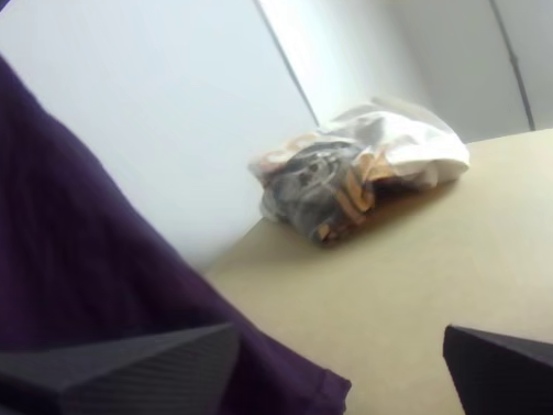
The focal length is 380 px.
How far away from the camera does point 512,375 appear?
0.206 ft

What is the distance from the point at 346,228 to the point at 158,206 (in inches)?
15.88

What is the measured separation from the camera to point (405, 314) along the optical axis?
311 mm

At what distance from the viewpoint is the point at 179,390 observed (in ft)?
0.243

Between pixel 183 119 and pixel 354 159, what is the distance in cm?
45.0

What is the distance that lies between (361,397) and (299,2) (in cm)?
118.1

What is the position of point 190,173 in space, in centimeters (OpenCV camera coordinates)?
(-18.2, -7.3, 78.6)

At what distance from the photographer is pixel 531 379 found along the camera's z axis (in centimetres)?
5.6

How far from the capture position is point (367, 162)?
461mm

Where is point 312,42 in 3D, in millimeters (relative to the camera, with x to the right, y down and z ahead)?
(100, -531, 1136)

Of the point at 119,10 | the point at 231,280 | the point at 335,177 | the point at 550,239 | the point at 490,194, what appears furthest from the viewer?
the point at 119,10

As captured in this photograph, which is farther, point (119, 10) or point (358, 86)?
point (358, 86)

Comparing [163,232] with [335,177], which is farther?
[163,232]

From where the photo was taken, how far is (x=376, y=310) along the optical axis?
0.335 metres

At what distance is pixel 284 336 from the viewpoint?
370 millimetres

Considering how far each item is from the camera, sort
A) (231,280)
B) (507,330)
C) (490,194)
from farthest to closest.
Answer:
(231,280) > (490,194) > (507,330)

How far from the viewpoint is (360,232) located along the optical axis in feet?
1.589

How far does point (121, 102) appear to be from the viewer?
683 millimetres

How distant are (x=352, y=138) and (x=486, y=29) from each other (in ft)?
4.316

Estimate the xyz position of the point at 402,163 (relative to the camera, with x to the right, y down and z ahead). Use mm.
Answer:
(152, -55, 440)

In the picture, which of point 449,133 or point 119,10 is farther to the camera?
point 119,10

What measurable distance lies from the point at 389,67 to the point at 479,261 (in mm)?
1380

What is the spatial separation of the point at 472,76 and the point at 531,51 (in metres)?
0.316
